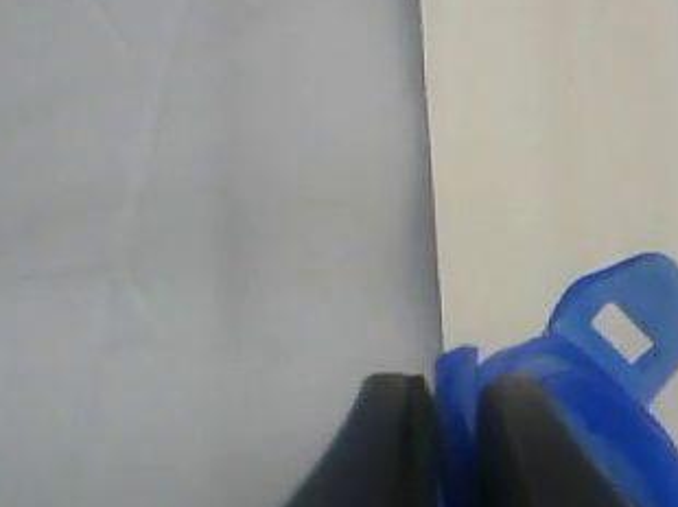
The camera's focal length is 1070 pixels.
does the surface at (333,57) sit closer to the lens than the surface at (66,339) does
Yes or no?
no

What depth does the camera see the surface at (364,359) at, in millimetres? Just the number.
613

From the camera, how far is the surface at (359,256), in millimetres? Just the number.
629

